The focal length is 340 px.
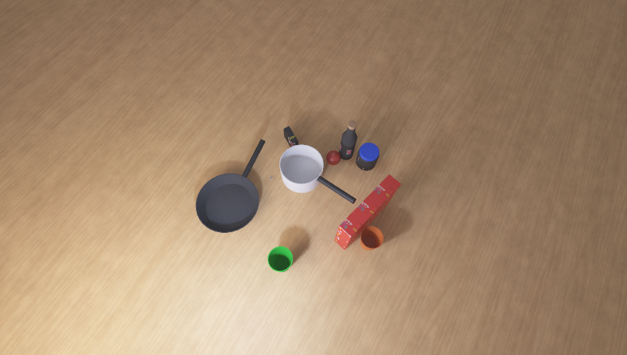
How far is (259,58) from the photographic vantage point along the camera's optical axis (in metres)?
1.642

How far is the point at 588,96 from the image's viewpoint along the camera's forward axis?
5.208 ft

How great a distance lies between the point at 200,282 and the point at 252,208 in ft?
1.061

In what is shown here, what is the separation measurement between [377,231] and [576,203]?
83.9 centimetres

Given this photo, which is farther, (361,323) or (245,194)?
(245,194)

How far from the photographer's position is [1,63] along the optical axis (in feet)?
5.244

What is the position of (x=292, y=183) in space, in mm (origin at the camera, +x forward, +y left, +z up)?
(1286, 79, -21)

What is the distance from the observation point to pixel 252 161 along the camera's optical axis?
4.452 feet

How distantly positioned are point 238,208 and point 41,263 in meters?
0.727

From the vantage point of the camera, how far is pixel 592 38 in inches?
68.28

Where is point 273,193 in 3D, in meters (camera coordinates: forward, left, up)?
(1.364, 0.158, -0.063)

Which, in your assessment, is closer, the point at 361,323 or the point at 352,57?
the point at 361,323

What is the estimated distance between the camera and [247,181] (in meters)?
1.345

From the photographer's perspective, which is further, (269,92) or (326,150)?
(269,92)

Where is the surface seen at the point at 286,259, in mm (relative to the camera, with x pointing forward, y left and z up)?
(1257, 99, -301)

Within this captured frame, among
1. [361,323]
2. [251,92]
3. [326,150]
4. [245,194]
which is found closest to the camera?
[361,323]

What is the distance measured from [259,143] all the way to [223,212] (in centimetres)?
30.6

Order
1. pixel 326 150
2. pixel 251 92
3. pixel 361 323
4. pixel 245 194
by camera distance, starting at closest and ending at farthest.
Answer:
pixel 361 323, pixel 245 194, pixel 326 150, pixel 251 92

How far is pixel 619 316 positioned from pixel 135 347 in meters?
1.673

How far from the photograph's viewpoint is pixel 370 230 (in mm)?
1255

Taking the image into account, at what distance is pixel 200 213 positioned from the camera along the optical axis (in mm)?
1290

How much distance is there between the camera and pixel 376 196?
1.149 metres

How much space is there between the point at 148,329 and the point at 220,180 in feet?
1.878
